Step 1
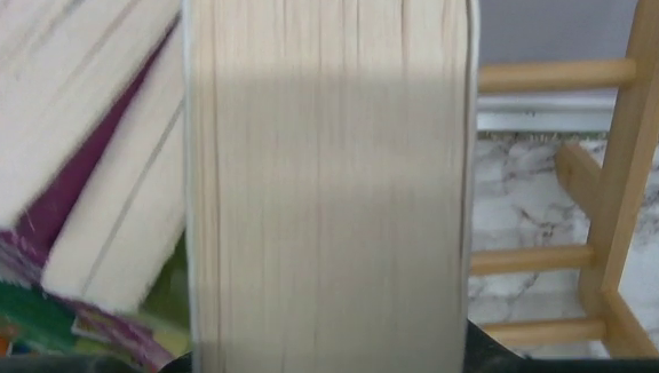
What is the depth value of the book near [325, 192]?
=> approx. 67 millimeters
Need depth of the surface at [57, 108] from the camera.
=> approx. 123 millimeters
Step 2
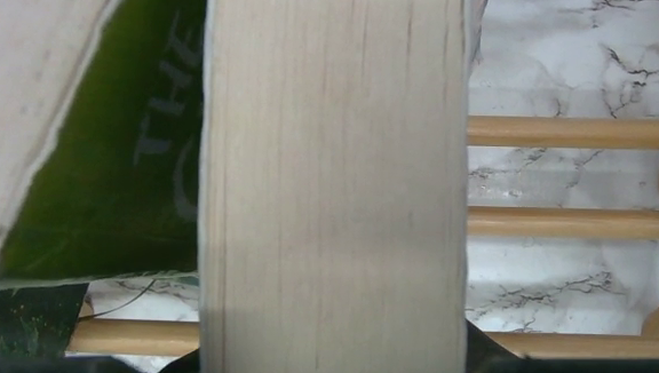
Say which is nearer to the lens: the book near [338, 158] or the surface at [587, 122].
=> the book near [338, 158]
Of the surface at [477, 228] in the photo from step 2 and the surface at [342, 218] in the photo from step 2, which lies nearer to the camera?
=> the surface at [342, 218] in the photo from step 2
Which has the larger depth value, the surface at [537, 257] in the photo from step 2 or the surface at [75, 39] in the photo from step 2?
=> the surface at [537, 257] in the photo from step 2
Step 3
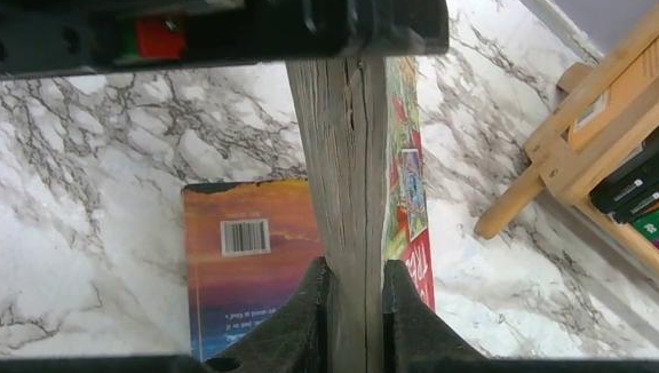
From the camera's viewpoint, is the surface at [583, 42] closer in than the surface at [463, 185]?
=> no
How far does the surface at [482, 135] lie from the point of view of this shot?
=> approx. 437 millimeters
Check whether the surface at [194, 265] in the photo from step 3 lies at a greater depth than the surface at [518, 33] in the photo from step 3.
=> no
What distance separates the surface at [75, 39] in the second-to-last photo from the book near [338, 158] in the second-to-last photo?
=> approx. 29 millimeters
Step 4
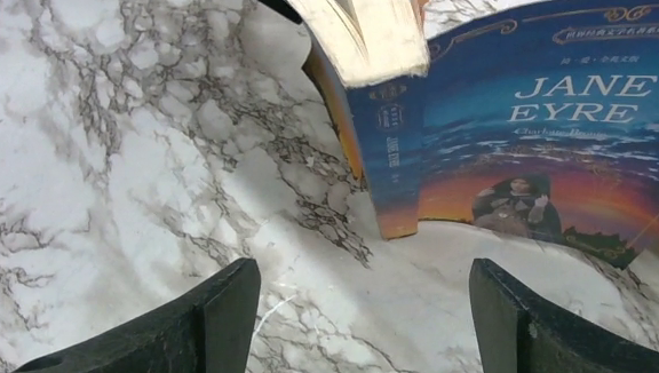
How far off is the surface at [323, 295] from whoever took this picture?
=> approx. 321 millimeters
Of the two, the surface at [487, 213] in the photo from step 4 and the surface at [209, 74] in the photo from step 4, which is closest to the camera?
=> the surface at [487, 213] in the photo from step 4
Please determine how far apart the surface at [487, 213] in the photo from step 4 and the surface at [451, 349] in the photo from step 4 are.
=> approx. 88 millimeters
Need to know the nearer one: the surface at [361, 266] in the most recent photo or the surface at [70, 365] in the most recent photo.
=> the surface at [70, 365] in the most recent photo
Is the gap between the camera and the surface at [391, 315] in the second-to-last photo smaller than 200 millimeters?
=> yes
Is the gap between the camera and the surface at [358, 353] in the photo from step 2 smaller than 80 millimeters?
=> yes
